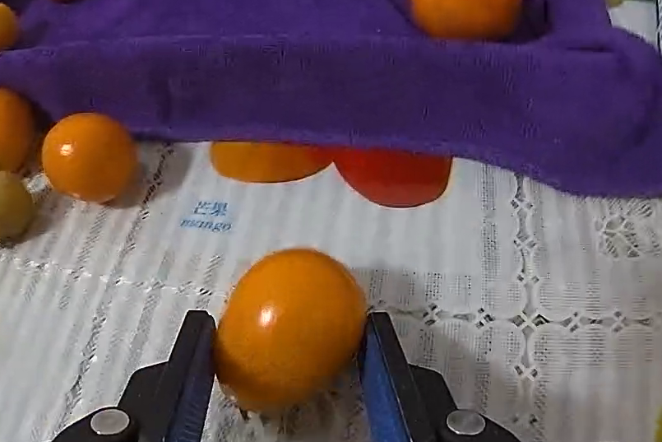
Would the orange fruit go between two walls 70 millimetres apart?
yes
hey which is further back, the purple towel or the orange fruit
the purple towel
